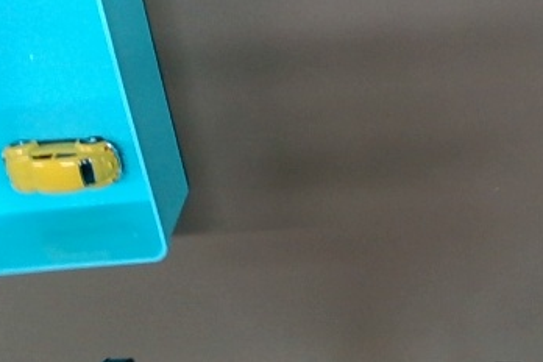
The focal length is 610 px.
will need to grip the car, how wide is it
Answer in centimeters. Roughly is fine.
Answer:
About 5 cm
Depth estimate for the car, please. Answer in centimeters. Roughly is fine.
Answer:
About 54 cm
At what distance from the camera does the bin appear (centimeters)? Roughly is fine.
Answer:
About 49 cm
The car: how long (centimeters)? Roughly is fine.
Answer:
About 10 cm
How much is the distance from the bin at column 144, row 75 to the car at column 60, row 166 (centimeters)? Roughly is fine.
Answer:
About 13 cm
